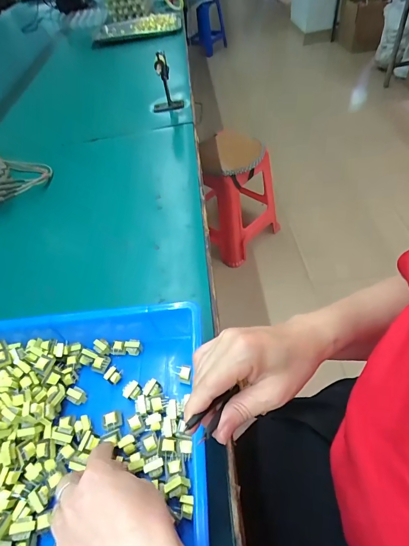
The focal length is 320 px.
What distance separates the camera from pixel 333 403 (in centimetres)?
43.0

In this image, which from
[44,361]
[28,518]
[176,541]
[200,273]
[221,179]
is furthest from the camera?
[221,179]

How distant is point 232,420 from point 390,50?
2.746 meters

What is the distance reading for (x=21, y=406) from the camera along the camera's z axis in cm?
34.1

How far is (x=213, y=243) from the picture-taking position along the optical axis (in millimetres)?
1343

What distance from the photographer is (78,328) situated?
1.348 feet

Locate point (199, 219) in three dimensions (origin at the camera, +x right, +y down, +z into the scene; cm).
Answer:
(-0.9, -9.4, 56.5)

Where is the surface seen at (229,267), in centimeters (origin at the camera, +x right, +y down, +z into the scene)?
(10.8, -2.3, 139.3)

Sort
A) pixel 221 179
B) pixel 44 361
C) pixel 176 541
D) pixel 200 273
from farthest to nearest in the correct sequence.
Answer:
pixel 221 179
pixel 200 273
pixel 44 361
pixel 176 541

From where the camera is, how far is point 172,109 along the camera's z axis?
84.3 centimetres

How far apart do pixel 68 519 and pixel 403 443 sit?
0.237 meters

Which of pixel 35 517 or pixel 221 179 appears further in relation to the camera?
pixel 221 179

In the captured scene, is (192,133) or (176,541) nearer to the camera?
(176,541)

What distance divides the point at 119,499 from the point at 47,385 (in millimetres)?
187

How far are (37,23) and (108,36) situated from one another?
0.968m

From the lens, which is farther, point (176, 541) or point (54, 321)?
point (54, 321)

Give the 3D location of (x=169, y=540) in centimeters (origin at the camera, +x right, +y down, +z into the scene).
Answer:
(-2.3, 17.2, 20.7)

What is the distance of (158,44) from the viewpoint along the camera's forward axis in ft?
4.167

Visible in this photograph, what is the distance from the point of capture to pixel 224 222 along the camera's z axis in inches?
51.51

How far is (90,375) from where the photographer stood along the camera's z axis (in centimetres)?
39.8

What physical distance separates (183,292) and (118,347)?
4.60 inches

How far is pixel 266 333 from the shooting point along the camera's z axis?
25.9cm

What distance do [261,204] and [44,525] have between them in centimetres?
145.7
